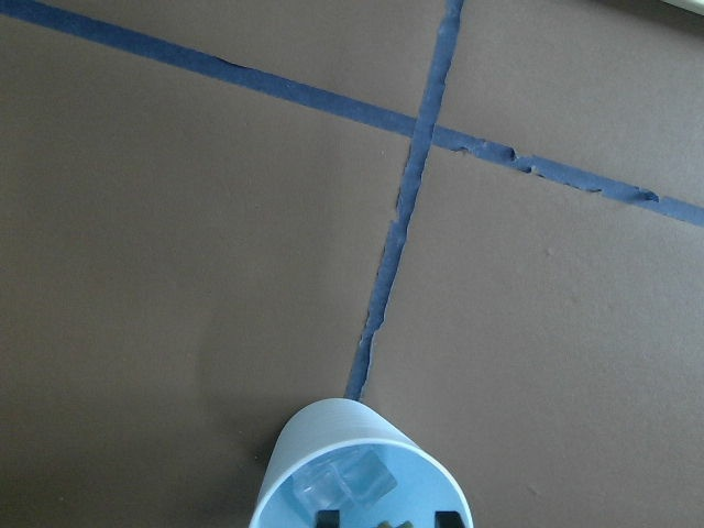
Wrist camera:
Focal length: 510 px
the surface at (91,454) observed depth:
23.4 cm
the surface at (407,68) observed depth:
24.9 cm
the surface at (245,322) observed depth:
24.2 cm
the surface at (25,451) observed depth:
23.0 cm
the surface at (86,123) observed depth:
22.9 cm
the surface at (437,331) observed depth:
25.6 cm
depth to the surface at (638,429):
27.5 cm
